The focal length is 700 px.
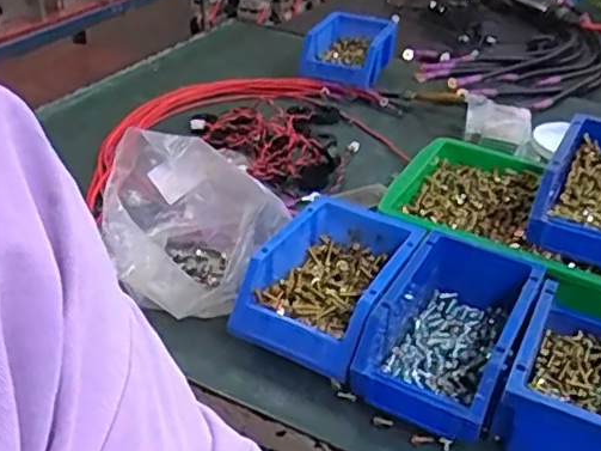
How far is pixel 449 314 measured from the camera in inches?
24.03

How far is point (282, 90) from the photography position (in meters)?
1.012

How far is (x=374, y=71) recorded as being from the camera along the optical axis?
1.043m

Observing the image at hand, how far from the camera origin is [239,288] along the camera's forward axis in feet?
1.874

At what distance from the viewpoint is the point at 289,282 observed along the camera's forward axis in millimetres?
591

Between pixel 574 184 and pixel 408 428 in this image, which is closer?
pixel 408 428

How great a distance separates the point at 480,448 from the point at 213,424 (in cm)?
27.4

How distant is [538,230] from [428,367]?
6.10 inches

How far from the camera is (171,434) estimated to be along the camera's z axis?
0.268 meters

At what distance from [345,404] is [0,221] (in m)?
0.387

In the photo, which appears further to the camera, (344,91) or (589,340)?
(344,91)

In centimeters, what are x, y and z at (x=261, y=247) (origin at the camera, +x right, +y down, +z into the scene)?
(-3.3, 1.8, 57.7)

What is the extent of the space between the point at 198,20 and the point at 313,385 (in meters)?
2.290

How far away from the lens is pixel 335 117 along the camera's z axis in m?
0.944

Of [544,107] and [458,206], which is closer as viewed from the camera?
[458,206]

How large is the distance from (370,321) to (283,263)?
0.119 m

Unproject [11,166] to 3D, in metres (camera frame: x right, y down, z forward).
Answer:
(-0.081, -0.016, 0.198)

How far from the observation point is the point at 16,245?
0.189 meters

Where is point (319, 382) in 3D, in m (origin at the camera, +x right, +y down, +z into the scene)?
(0.015, 0.122, 0.542)

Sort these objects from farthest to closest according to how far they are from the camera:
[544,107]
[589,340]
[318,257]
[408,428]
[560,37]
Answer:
[560,37], [544,107], [318,257], [589,340], [408,428]

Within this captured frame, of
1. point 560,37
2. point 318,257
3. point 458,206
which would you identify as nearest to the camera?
point 318,257

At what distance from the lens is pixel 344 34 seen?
3.653 feet

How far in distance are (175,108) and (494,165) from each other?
44.4cm
